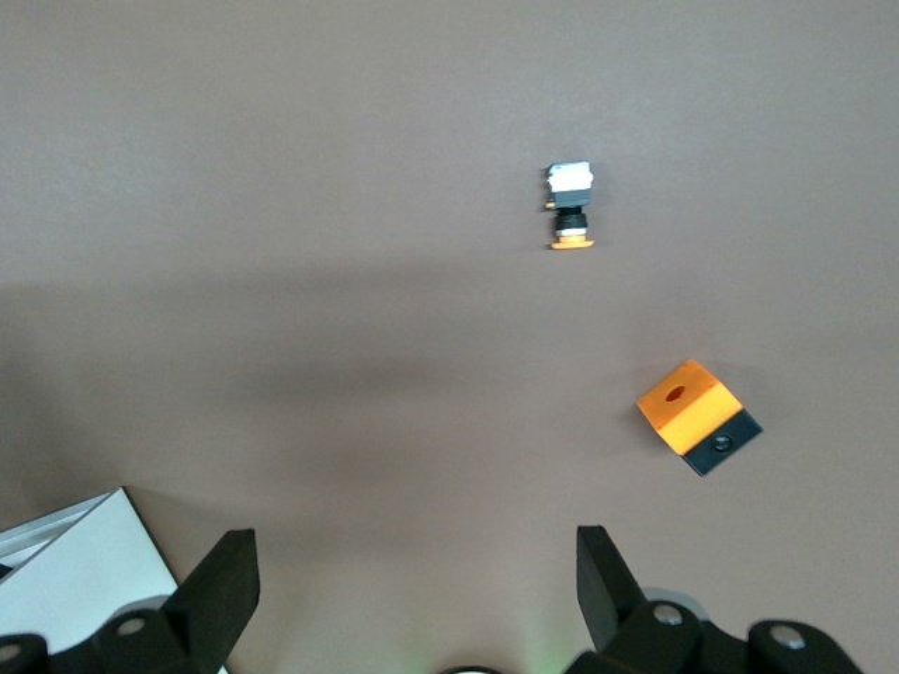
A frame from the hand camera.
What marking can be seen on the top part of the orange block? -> It has a dark, round hole in it.
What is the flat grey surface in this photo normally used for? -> It looks like a plain tabletop or floor, which normally gives things a flat place to rest.
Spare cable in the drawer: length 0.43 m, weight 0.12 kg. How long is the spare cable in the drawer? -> 0.43 m
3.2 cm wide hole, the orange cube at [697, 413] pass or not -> no
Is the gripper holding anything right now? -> No, its black jaws are open with nothing held between them.
